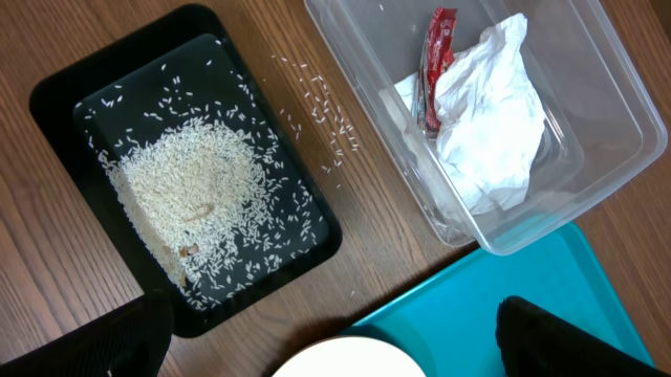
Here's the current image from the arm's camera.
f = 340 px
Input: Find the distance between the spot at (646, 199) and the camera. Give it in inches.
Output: Close to 15.6in.
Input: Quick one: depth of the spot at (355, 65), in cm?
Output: It's about 35.1cm away.
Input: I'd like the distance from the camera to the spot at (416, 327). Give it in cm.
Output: Looks like 36.8cm.
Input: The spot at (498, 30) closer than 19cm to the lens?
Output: No.
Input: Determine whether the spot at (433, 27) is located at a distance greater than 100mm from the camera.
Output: Yes.
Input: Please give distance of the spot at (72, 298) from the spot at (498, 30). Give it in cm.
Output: The distance is about 49.1cm.
